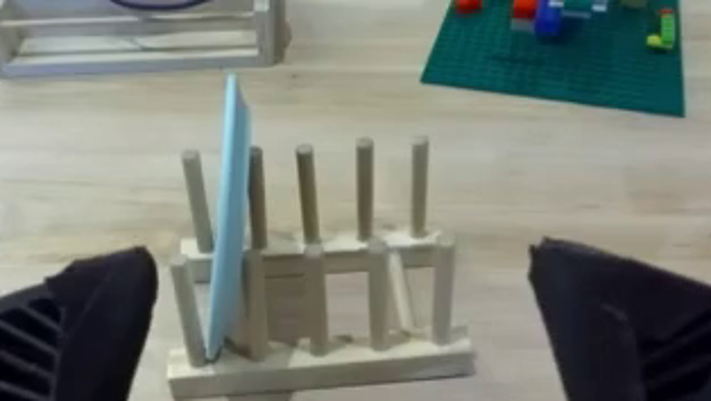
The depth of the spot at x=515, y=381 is 351 millimeters.
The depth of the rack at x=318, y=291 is 347 millimeters.
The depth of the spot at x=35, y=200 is 443 millimeters.
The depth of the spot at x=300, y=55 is 557 millimeters.
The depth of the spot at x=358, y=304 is 384 millimeters.
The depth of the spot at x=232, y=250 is 286 millimeters.
